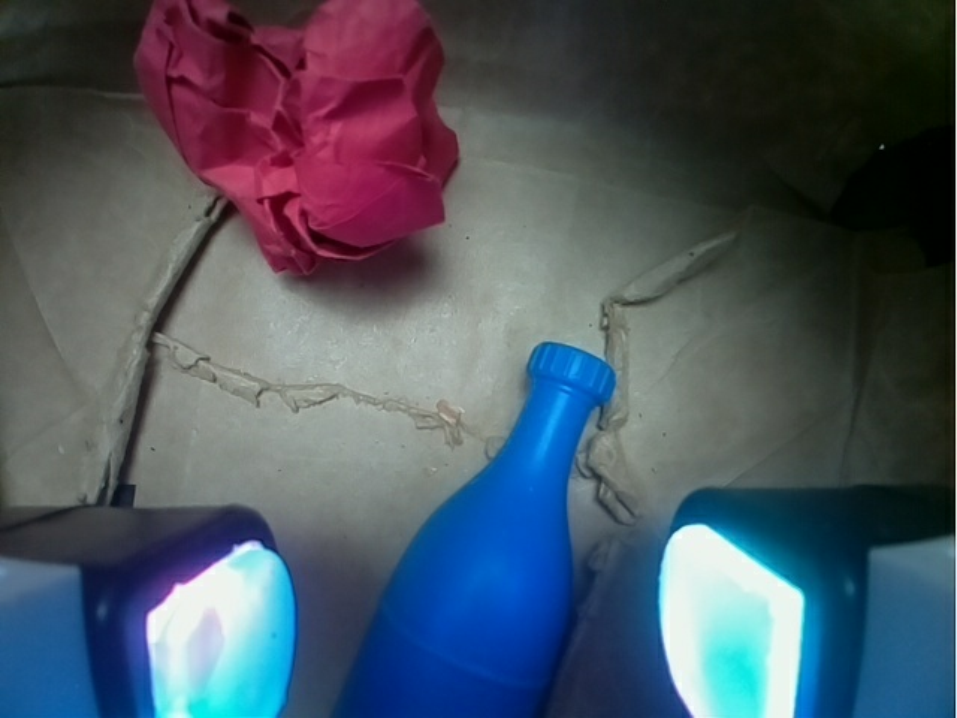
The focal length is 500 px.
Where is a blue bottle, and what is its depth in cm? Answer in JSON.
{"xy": [470, 627], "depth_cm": 7.8}
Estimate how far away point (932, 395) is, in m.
0.09
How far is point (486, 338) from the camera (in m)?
0.11
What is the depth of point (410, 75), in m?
0.07
